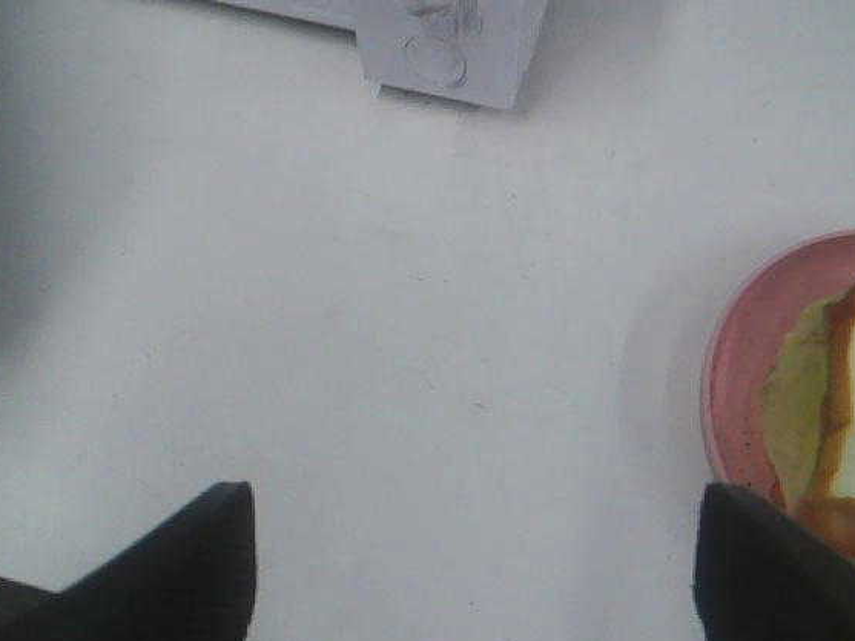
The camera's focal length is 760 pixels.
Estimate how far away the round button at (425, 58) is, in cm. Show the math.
Physical size ≈ 3.6 cm
Edges: (403, 54), (465, 67)
Apparent size = √((465 − 403)² + (67 − 54)²) = 63 px
Distance from the camera = focal length × physical size ÷ apparent size = 760 × 3.6 ÷ 63 = 43.4 cm
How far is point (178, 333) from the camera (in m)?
0.420
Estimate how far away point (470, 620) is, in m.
0.366
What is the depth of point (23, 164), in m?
0.460
